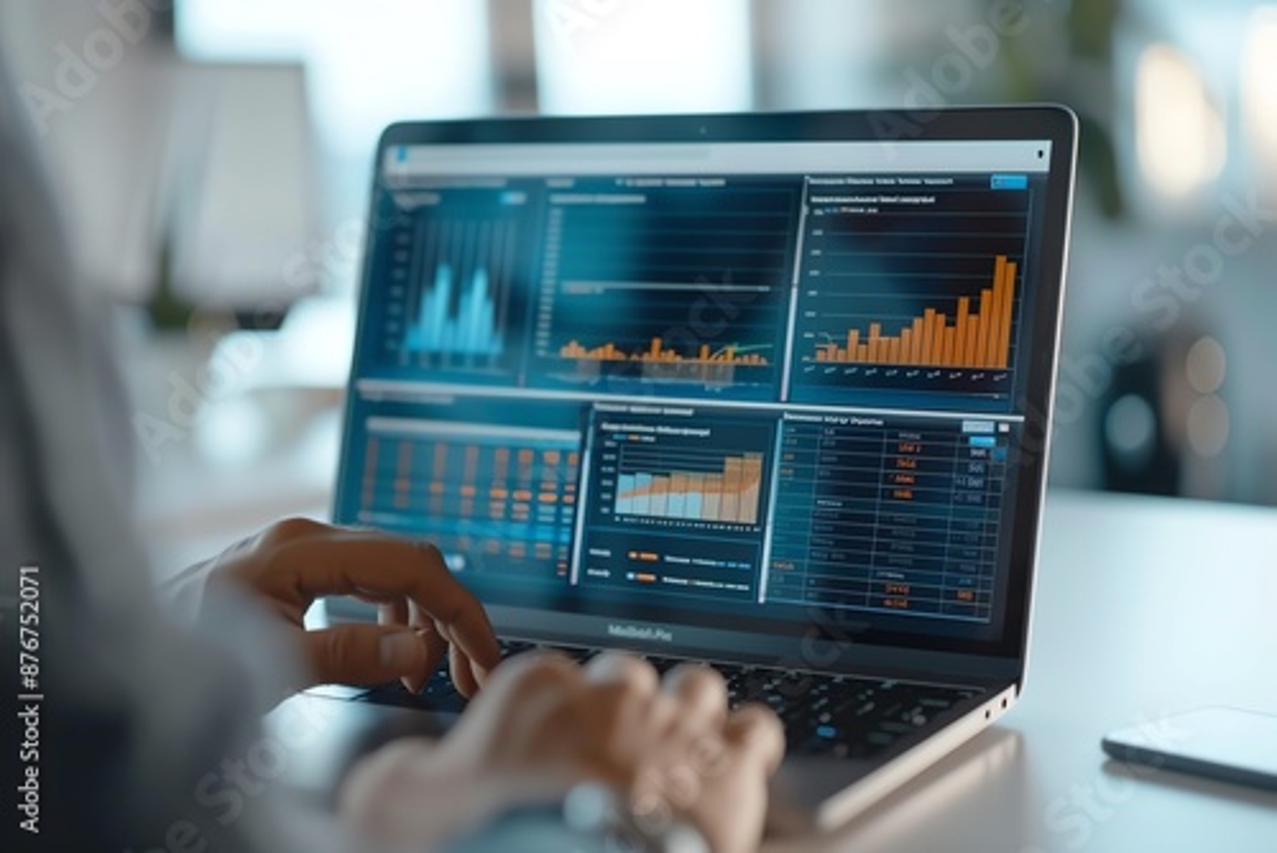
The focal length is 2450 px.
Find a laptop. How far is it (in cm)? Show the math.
Location: (724, 404)
Opposite edges: (363, 289), (1038, 512)
Span in pixels = sqrt((1038 - 363)^2 + (512 - 289)^2) = 711 px
Actual span: about 31.0 cm
Depth = focal length * actual span / span in pixels = 2450 * 31.0 / 711 = 106.8 cm
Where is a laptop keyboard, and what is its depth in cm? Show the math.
Location: (775, 688)
Opposite edges: (366, 693), (969, 698)
Span in pixels = sqrt((969 - 366)^2 + (698 - 693)^2) = 603 px
Actual span: about 23.3 cm
Depth = focal length * actual span / span in pixels = 2450 * 23.3 / 603 = 94.7 cm
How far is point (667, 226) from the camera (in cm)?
110.8
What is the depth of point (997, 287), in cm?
103.1
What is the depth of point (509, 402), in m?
1.129
